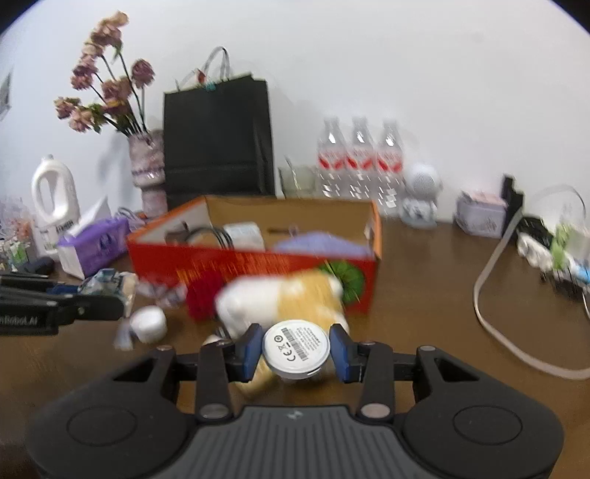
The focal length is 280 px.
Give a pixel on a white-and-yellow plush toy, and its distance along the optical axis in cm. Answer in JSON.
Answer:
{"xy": [280, 298], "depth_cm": 23.7}

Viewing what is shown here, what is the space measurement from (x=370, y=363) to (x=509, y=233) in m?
0.584

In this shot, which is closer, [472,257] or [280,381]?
[280,381]

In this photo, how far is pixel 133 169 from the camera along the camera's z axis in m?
0.631

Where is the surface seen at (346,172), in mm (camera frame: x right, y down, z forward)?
(111, -145, 575)

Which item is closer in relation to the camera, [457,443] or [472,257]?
[457,443]

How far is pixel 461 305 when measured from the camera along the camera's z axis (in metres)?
0.285

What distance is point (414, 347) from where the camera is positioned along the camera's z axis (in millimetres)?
232

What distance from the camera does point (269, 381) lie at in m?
0.201

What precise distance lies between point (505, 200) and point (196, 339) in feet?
2.212

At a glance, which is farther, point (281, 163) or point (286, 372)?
point (281, 163)

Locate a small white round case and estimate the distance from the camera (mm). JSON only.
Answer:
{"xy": [148, 323], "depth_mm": 253}

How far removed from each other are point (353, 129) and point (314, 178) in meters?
0.149

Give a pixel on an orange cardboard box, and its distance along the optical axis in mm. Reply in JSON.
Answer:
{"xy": [236, 262], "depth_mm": 293}

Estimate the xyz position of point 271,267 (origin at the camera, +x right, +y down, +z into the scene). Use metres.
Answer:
(-0.025, 0.029, 0.284)

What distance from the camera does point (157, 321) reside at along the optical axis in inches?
10.10

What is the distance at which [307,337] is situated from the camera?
4.79 inches

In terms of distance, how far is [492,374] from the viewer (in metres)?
0.183

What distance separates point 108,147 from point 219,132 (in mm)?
563

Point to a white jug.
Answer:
(55, 206)

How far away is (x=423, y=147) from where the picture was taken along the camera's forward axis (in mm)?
554

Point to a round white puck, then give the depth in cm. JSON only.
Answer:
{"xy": [296, 348], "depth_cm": 11.7}
